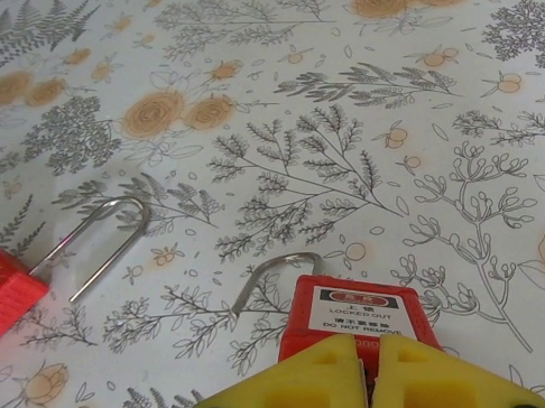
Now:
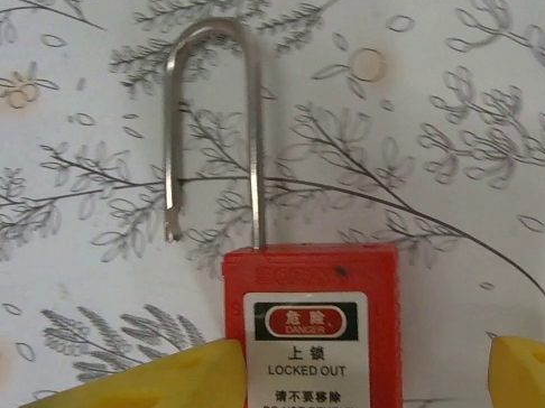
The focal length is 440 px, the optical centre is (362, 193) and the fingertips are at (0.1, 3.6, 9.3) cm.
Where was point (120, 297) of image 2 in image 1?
[177, 382]
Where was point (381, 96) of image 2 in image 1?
[361, 269]
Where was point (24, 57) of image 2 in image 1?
[173, 240]
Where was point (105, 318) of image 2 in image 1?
[164, 397]
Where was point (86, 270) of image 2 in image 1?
[163, 363]
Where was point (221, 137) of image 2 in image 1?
[265, 287]
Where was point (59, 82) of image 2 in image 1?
[186, 253]
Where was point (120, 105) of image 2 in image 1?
[214, 266]
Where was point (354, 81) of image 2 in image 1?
[347, 260]
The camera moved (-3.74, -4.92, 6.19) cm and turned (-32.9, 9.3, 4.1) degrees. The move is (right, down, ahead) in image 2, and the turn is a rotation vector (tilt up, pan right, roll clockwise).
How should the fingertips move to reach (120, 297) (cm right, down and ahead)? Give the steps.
Same point in image 1: (177, 382)
Lens distortion: small
Without the rotation = (177, 382) rotated by (32.9, -9.3, -4.1) degrees = (110, 137)
Disparity in y = 137 − 297 = -160 px
Pixels from centre = 137 − 193 = -56 px
Depth = (focal length × move down − pixels from centre × move ahead) ÷ disparity = (440 × (-4.92) − (-56) × 6.19) ÷ (-160) = (-2164.8 − (-346.64)) ÷ (-160) = -1818.16 ÷ (-160) = 11.4 cm
Right of the camera = (x − centre x) × depth ÷ focal length = (120 − 362) × 11.4 ÷ 440 = -6.3 cm
Down from the camera = (y − centre y) × depth ÷ focal length = (297 − 193) × 11.4 ÷ 440 = 2.7 cm
From the fingertips = (right, down, depth) − fingertips = (-6.3, 2.7, 11.4) − (0.1, 3.6, 9.3) = (-6.4, -0.9, 2.1) cm
If I closed now, would that point be between the fingertips? no
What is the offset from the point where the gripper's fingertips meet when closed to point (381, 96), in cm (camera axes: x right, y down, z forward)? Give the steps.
Same point in image 1: (361, 269)
Lens distortion: small
Without the rotation = (361, 269) rotated by (32.9, -9.3, -4.1) degrees = (280, 7)
Disparity in x = 280 − 381 = -101 px
Pixels from centre = 280 − 362 = -82 px
Depth = (focal length × move right − pixels from centre × move ahead) ÷ disparity = (440 × (-3.74) − (-82) × 6.19) ÷ (-101) = (-1645.6 − (-507.58)) ÷ (-101) = -1138.02 ÷ (-101) = 11.3 cm
Right of the camera = (x − centre x) × depth ÷ focal length = (381 − 362) × 11.3 ÷ 440 = 0.5 cm
Down from the camera = (y − centre y) × depth ÷ focal length = (96 − 193) × 11.3 ÷ 440 = -2.5 cm
From the fingertips = (right, down, depth) − fingertips = (0.5, -2.5, 11.3) − (0.1, 3.6, 9.3) = (0.4, -6.1, 2.0) cm
If I closed now, would that point be between the fingertips? no
